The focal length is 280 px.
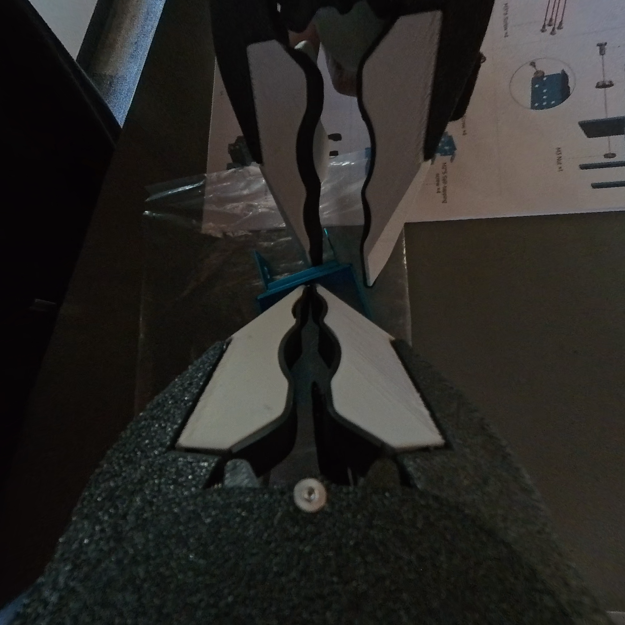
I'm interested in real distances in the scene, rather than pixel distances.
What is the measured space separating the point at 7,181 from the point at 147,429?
21.2 centimetres

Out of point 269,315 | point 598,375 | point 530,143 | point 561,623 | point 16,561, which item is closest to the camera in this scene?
point 561,623

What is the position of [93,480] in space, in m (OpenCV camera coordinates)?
(-0.045, 0.035, 0.058)

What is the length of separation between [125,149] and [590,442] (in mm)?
345

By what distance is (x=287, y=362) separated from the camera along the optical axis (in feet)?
0.331

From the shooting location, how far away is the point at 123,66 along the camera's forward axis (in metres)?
1.233

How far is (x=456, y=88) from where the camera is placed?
9.3cm

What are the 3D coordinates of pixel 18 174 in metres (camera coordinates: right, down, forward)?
(-0.184, -0.087, 0.179)

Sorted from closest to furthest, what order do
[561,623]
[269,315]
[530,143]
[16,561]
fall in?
[561,623], [269,315], [530,143], [16,561]

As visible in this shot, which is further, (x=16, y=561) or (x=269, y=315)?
(x=16, y=561)

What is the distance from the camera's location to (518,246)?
15.5 centimetres

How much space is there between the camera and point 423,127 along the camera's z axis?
0.333 feet

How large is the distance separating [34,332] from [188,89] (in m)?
0.209

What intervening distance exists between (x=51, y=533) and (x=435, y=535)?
0.259 m

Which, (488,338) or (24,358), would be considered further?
(24,358)

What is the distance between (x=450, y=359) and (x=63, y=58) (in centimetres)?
33.3

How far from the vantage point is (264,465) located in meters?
0.071

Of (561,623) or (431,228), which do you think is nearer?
(561,623)

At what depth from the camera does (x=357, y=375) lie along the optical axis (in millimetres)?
81

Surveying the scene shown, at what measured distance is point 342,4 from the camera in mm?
98

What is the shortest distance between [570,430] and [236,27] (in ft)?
0.750

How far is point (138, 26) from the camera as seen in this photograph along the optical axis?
1.247 meters

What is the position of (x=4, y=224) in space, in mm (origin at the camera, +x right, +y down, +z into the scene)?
(-190, -53, 175)
